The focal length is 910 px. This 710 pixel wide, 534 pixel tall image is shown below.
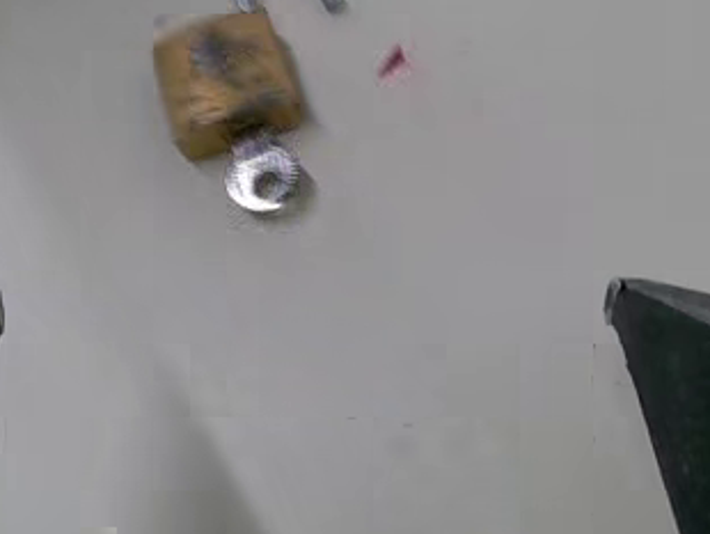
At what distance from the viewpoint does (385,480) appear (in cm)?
14.0

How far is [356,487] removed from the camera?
0.141 m

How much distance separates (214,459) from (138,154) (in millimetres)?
61

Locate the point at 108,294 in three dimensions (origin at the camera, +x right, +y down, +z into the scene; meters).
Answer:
(-0.044, 0.005, 0.158)

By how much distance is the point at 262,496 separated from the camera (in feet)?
0.466

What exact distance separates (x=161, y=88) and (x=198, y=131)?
0.014 m

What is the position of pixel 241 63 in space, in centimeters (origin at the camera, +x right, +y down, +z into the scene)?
(-2.1, -3.8, 16.5)

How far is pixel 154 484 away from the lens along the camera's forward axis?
144 mm

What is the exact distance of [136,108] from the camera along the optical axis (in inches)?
6.87

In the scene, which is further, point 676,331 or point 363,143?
point 363,143

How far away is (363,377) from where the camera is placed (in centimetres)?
14.8

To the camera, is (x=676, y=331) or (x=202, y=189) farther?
(x=202, y=189)

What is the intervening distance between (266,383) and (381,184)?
0.041 metres

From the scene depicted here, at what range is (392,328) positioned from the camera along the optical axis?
0.495 ft

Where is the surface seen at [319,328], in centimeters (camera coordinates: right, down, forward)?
(-0.6, 1.0, 15.3)

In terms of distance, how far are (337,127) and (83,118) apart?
0.051 meters

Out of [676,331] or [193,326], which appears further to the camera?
[193,326]

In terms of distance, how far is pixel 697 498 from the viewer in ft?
0.298

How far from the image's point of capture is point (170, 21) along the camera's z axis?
0.599ft

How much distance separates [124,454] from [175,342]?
0.021 m

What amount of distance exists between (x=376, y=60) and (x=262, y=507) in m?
0.086
